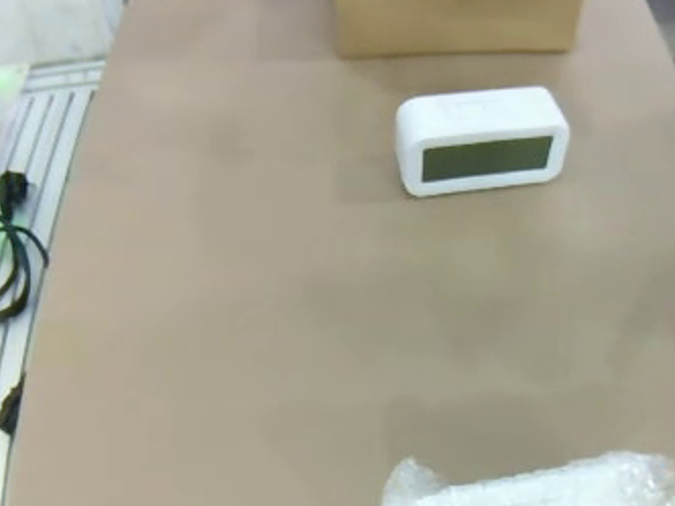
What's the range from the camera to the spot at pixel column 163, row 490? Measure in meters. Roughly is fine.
From the lens, the spot at pixel column 163, row 490 is about 0.48 meters away.
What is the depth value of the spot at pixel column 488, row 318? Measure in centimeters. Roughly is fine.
In this image, the depth of the spot at pixel column 488, row 318 is roughly 55 centimeters.
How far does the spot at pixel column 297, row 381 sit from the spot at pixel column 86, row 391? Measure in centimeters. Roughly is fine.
As the crow flies, the spot at pixel column 86, row 391 to the spot at pixel column 297, row 381 is 16 centimeters.
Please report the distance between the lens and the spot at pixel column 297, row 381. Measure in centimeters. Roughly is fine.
From where the picture was taken, the spot at pixel column 297, row 381 is about 53 centimeters away.
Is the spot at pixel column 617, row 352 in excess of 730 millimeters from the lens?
no
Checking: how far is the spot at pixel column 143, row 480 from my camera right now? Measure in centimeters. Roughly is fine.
Measured from the camera, the spot at pixel column 143, row 480 is 49 centimeters away.
